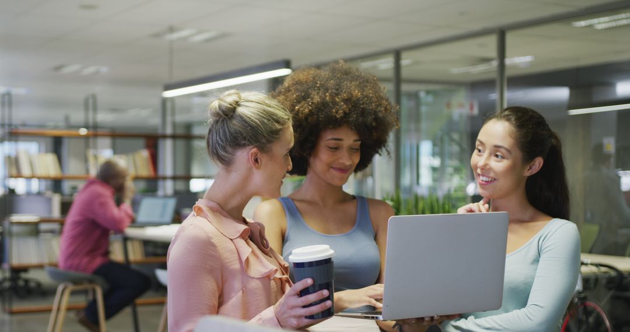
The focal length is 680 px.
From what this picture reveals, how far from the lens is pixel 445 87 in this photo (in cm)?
617

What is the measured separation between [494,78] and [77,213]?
3.42 metres

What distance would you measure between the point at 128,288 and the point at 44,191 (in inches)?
277

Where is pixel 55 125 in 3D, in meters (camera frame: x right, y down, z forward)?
(-6.70, -1.05, 17.59)

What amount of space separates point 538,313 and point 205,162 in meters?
14.6

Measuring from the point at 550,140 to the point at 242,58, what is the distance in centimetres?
700

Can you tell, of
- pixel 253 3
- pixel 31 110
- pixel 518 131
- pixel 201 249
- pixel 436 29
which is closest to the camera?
pixel 201 249

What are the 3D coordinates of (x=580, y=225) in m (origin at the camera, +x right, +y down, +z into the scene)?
(1.84, 0.41, 4.75)

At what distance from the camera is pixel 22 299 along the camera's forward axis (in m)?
7.55

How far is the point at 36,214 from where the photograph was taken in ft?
25.2

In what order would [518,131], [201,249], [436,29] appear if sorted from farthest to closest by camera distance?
[436,29] → [518,131] → [201,249]

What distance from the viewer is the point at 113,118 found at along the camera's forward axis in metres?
16.8

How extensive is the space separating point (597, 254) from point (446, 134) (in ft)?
6.18

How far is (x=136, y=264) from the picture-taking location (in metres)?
7.12

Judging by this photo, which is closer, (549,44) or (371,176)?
(549,44)

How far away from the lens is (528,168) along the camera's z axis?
76.7 inches

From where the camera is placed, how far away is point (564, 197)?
201cm

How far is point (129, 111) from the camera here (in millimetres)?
15391

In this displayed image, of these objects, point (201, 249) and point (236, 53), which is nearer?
point (201, 249)

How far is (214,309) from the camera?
54.9 inches

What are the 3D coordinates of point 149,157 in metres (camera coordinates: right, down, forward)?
(-1.78, -0.09, 7.33)

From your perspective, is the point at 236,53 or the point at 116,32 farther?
the point at 236,53

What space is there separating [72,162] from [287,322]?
16.8 m
